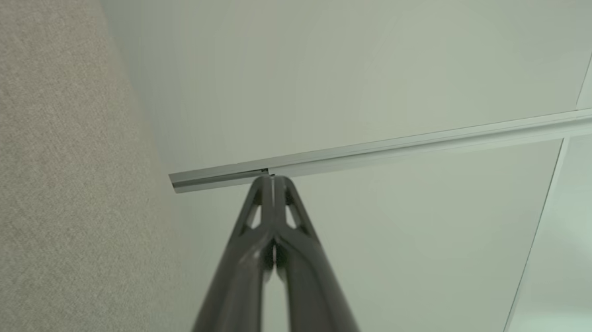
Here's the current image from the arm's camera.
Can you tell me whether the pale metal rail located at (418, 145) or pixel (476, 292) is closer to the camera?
The pale metal rail located at (418, 145)
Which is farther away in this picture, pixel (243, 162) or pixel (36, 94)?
Pixel (243, 162)
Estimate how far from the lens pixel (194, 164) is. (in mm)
~783 millimetres
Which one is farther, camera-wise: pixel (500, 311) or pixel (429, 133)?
Pixel (500, 311)
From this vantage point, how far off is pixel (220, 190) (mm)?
~843 millimetres
